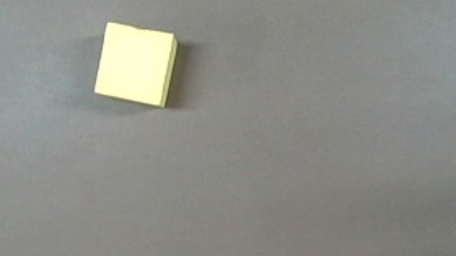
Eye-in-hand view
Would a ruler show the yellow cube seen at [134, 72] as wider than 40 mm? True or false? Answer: True
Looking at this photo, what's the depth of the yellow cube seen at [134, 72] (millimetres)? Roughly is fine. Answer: Its depth is about 554 mm.
